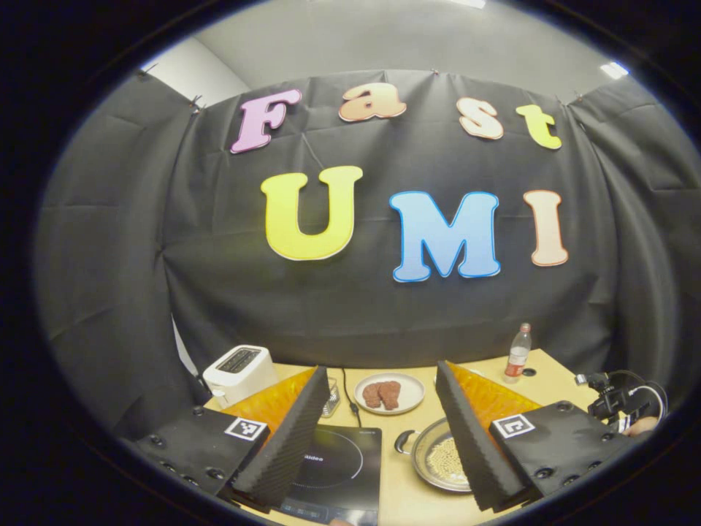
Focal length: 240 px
measured depth of the spot at (549, 168) = 61.0 centimetres
the spot at (496, 370) → the spot at (501, 391) length = 76.7 centimetres
d(the spot at (212, 332), the spot at (487, 422)) = 103.5 centimetres
the spot at (501, 391) depth = 9.0 centimetres
the spot at (396, 403) range from camera = 54.7 centimetres
sensor-to-spot at (487, 422) distance = 6.5 centimetres
